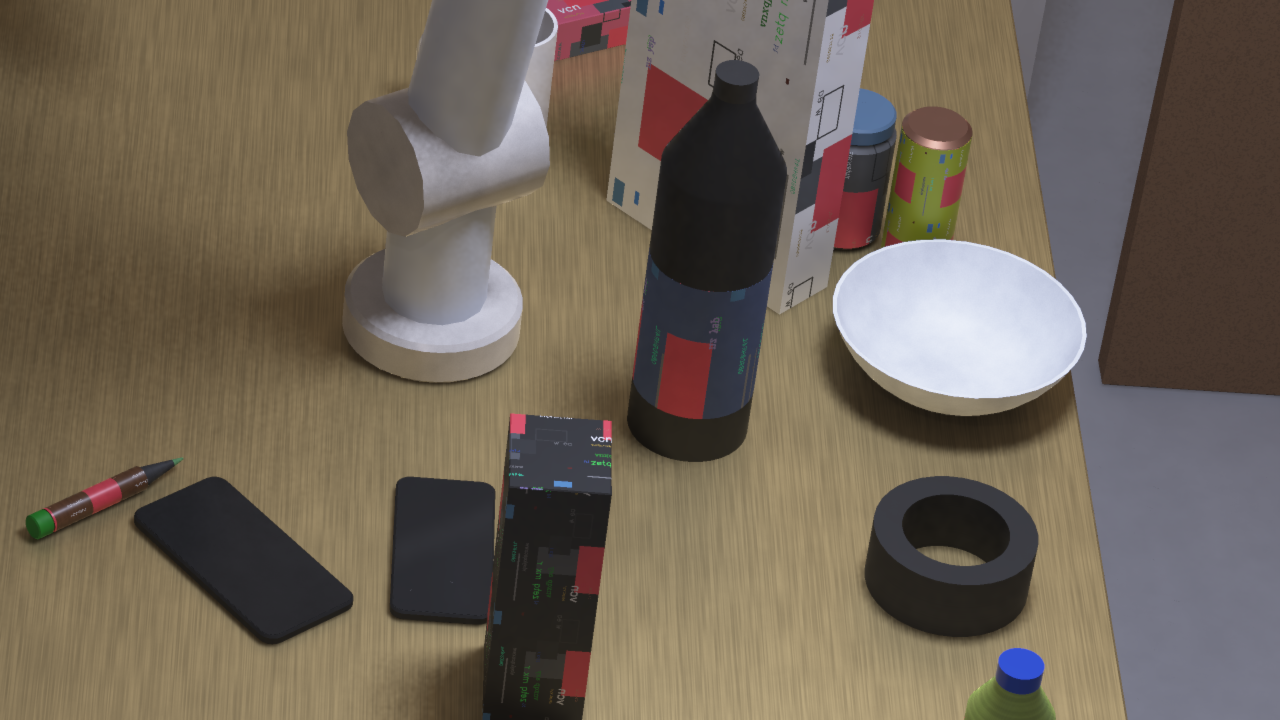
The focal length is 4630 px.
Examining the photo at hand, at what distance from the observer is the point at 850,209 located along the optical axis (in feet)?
11.510

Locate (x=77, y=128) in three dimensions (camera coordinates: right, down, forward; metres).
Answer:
(-0.432, -0.178, 3.559)

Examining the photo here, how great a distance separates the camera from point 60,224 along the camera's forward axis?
3.462 m

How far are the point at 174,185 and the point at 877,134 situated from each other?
535 millimetres

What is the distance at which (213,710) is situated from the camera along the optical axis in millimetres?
3068

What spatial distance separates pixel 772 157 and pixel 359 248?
420mm

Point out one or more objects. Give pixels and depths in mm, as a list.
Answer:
- box (547, 567): 3003 mm

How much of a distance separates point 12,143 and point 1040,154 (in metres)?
1.915

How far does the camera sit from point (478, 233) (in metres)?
3.321

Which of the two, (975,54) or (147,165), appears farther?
(975,54)

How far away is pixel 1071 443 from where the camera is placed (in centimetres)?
338.4

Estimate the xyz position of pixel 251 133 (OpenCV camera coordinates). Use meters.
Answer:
(-0.300, -0.175, 3.577)

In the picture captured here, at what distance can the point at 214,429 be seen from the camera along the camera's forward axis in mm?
3294

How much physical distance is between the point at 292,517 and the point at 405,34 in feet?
1.985

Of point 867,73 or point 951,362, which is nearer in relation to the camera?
point 951,362

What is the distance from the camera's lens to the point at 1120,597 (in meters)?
4.623

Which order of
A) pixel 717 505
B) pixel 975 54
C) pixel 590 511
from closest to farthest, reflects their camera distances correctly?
pixel 590 511, pixel 717 505, pixel 975 54

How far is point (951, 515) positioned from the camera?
3.260m
